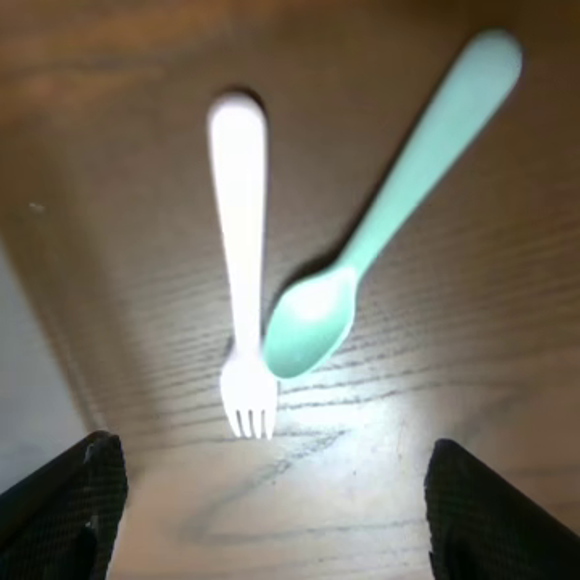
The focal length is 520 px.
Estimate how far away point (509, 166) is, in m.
0.206
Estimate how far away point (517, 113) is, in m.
0.199
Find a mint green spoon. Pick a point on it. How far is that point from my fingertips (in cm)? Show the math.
Where the fingertips would meet: at (268, 479), depth ~ 9.5 cm
Mint green spoon: at (314, 311), depth ~ 22.8 cm
Forward = object depth - fingertip depth = 22.8 - 9.5 = 13.3 cm
Right of the fingertips ~ 2.0 cm
Down from the fingertips ~ -2.4 cm
Straight-line distance = sqrt(forward**2 + right**2 + down**2) = sqrt(13.3**2 + 2.0**2 + (-2.4)**2) = 13.7 cm
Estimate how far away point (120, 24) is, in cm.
19.9
